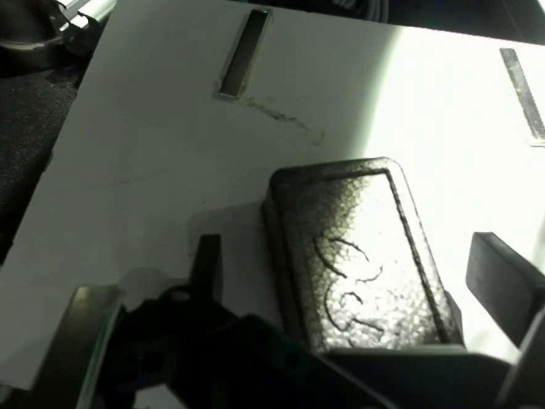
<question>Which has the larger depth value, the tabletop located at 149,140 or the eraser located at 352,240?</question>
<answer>I'd go with the tabletop.</answer>
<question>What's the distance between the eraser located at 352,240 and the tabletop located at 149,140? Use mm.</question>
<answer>About 107 mm, straight-line.</answer>
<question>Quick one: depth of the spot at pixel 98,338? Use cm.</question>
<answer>Roughly 9 cm.</answer>
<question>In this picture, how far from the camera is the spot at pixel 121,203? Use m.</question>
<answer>Roughly 0.19 m from the viewpoint.</answer>
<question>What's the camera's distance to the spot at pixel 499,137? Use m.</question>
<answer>Depth: 0.21 m.</answer>
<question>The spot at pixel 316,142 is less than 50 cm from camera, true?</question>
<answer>Yes.</answer>
